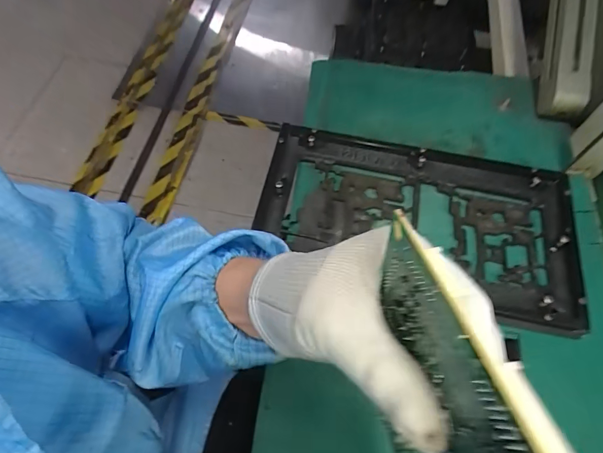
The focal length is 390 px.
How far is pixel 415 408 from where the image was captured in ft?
0.426

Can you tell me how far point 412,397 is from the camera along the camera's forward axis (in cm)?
13.2

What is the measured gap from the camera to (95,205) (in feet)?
1.047

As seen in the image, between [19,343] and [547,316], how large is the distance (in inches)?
16.38

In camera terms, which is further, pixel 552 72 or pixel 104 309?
pixel 552 72

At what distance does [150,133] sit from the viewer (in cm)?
140.3

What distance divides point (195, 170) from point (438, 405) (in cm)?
134.0

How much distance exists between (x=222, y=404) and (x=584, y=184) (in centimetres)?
51.4

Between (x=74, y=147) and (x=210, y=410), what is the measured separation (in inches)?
63.09

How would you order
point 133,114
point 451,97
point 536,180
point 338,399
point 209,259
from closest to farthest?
point 209,259, point 338,399, point 536,180, point 451,97, point 133,114

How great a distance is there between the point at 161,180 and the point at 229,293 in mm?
1193

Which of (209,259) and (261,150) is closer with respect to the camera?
(209,259)

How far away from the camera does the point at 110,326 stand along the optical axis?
302 millimetres

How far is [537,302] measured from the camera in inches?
14.98

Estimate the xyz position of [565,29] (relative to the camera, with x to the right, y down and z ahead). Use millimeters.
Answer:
(305, -226, 468)

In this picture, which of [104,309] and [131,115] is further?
[131,115]

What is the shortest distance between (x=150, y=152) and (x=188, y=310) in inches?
48.52

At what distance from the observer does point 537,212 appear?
43.8cm

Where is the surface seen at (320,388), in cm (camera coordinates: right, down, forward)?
(1.6, 14.0, 32.6)

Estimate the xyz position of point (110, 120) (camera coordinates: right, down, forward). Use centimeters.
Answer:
(-77.0, -42.1, 157.4)

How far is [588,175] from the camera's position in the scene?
1.486ft

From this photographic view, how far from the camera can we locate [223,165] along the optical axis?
135.9 centimetres

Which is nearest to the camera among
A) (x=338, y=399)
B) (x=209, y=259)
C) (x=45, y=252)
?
(x=45, y=252)
